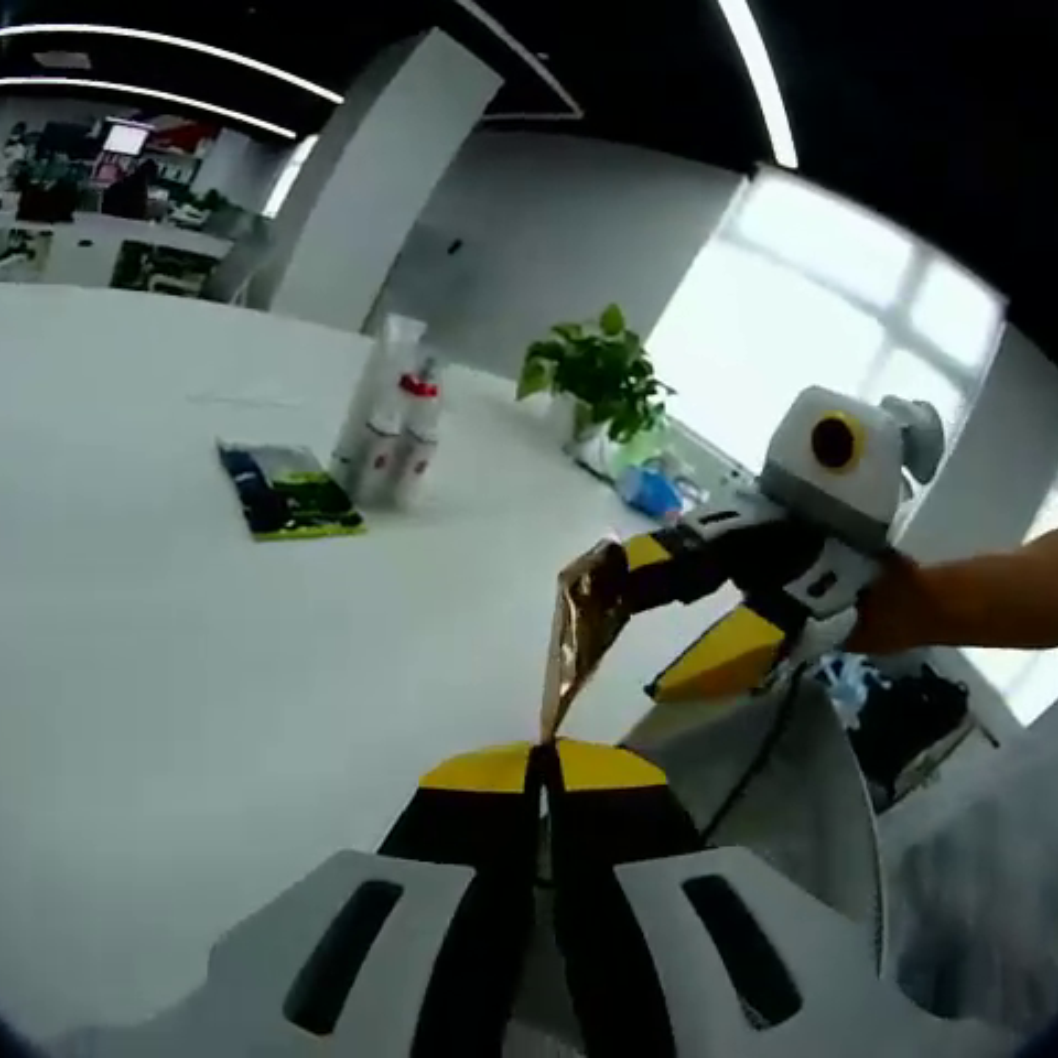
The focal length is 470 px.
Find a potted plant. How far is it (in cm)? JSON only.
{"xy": [596, 364], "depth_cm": 105.1}
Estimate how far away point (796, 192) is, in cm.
183.4
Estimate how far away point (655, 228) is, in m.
2.282
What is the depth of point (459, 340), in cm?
299.0
